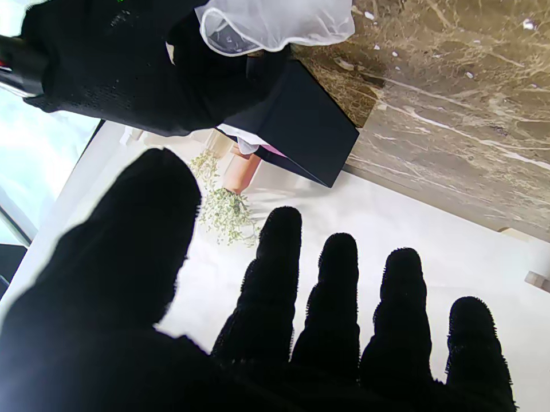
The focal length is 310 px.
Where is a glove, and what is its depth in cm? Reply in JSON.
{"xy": [113, 79], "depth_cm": 16.2}
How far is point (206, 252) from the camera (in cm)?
77.9
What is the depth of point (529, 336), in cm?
47.9
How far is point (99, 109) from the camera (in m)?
0.17
